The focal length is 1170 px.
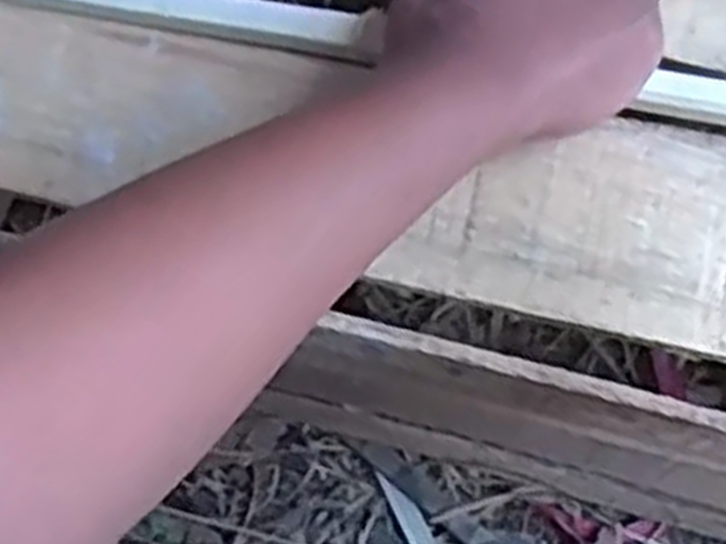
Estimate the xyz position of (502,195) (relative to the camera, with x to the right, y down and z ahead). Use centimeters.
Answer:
(5.6, -3.1, 46.9)

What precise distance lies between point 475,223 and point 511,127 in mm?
56

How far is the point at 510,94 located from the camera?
0.417m

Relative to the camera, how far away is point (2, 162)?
47.2 cm

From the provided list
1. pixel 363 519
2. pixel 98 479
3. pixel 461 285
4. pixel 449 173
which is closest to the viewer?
pixel 98 479

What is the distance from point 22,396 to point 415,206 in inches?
6.15

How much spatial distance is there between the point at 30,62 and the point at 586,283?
0.245 meters

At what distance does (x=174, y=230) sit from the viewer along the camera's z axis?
0.328 m

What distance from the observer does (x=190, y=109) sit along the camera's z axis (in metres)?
0.473

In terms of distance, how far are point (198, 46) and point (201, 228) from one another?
7.04 inches

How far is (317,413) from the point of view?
31.05 inches

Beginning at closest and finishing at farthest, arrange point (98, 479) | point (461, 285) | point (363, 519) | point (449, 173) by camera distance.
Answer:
point (98, 479) < point (449, 173) < point (461, 285) < point (363, 519)

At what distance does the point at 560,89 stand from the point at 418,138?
0.079m

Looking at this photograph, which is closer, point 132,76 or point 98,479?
point 98,479

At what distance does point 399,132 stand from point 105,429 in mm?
140

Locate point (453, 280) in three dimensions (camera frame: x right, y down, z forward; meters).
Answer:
(0.035, 0.003, 0.459)

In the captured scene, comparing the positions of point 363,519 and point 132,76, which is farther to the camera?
point 363,519

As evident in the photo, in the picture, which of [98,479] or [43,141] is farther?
[43,141]

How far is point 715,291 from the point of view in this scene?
453 millimetres

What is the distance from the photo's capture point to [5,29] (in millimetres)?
491

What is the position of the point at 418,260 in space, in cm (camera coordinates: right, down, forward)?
(2.2, -0.5, 45.9)

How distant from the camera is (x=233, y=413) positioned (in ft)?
1.143

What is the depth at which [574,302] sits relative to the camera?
0.457 metres
